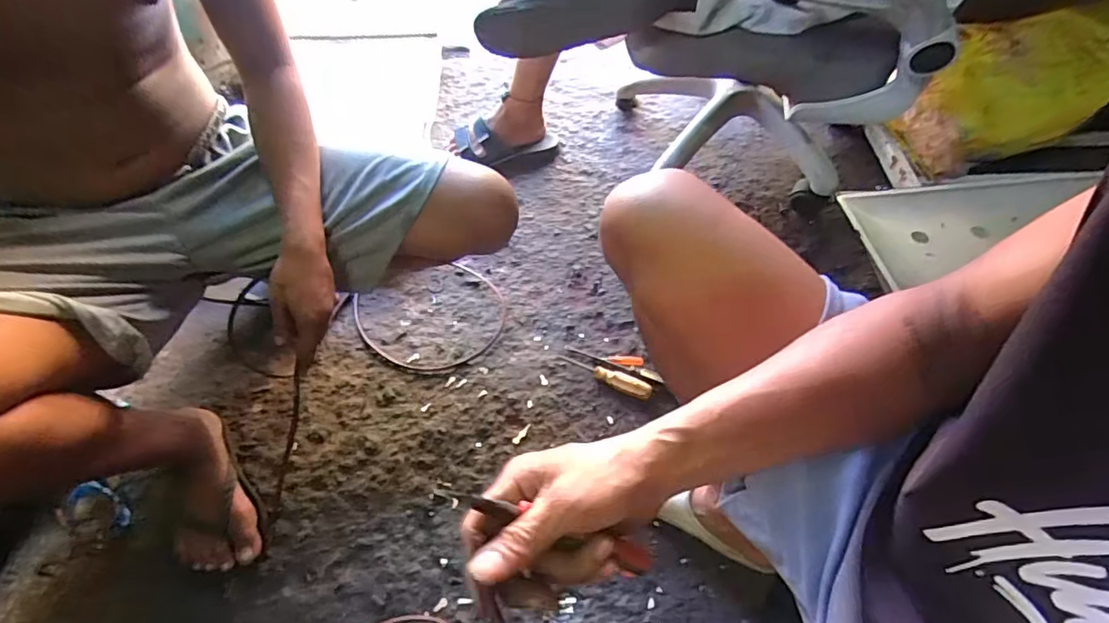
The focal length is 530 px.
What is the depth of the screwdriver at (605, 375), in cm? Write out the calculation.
Opposite edges: (557, 356), (652, 394)
True size across the view: about 16.6 cm
Apparent size = sqrt((652 - 557)^2 + (394 - 356)^2) = 102 px
Distance = focal length * true size / apparent size = 530 * 16.6 / 102 = 86.3 cm
